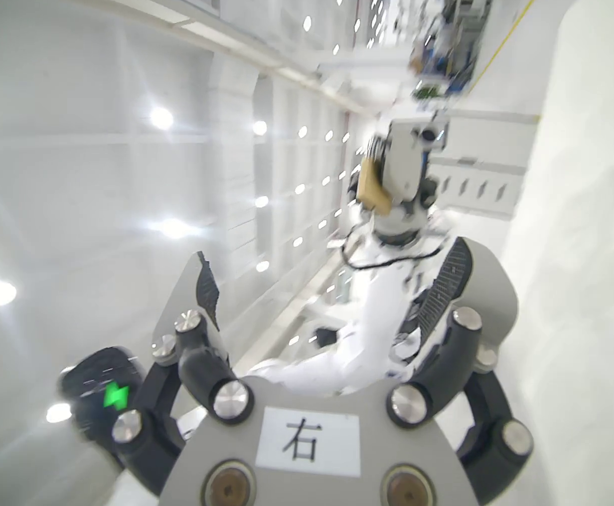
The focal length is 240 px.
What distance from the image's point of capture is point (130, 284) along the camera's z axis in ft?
15.748

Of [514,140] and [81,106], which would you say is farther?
[81,106]

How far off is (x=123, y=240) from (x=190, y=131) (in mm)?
2575

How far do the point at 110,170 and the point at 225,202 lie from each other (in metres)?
2.181

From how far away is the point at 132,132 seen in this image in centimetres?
412.7

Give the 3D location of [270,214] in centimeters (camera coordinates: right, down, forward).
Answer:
(-87.8, -107.9, 633.5)

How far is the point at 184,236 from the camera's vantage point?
536.7cm

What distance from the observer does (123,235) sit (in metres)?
4.527

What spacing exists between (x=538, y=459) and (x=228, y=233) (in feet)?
19.252

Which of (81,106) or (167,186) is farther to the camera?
(167,186)

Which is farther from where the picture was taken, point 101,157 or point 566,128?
point 101,157

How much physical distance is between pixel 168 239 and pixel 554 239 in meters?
5.847

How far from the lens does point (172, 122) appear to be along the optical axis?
4.574 metres

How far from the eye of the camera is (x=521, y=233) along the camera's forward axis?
0.460 m

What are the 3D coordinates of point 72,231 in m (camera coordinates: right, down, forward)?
(-3.950, -0.358, 3.938)

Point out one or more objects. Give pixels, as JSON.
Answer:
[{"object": "lock", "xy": [372, 186]}]

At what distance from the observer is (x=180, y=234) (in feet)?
17.326

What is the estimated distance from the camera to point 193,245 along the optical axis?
5.564 metres
